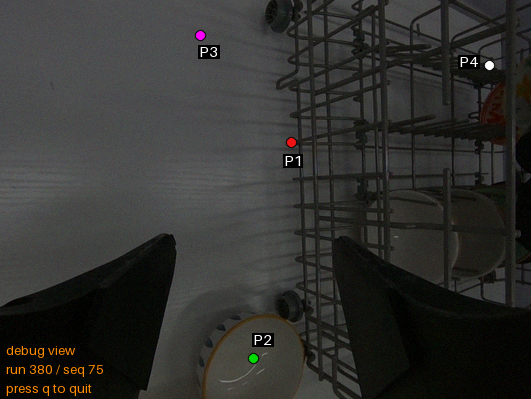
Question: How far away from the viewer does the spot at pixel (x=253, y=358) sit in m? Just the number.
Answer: 0.342

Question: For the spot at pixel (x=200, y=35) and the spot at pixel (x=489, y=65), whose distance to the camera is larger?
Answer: spot at pixel (x=489, y=65)

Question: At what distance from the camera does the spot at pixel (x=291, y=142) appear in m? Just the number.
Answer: 0.387

